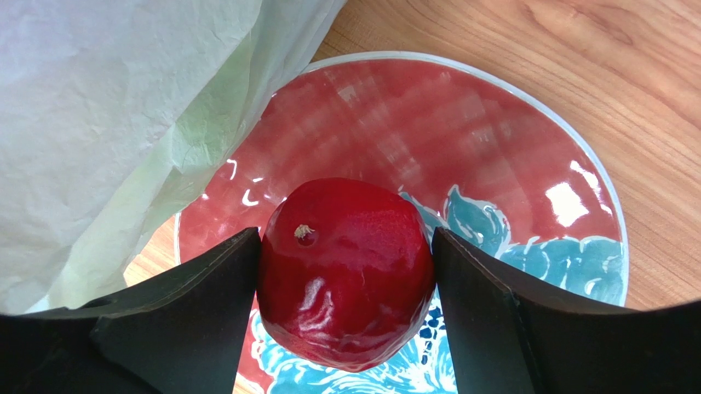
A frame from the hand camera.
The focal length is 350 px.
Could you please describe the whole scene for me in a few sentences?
Two dark gripper fingers hold a shiny, round, deep red item that looks like a fruit or vegetable above a glossy plate. The plate is red with blue and white decoration and rests on a wood-grain surface. A pale, crinkled bag-like sheet covers the upper left of the view.

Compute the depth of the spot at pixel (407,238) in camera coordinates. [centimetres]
roughly 12.6 cm

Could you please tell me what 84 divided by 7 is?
84 divided by 7 is 12.

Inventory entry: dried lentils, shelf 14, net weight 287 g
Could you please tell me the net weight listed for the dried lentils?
The listed net weight is 287 g.

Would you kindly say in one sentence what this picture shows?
The picture shows a gripper holding a round, dark red item over a colourful patterned plate on a wood-grain surface.

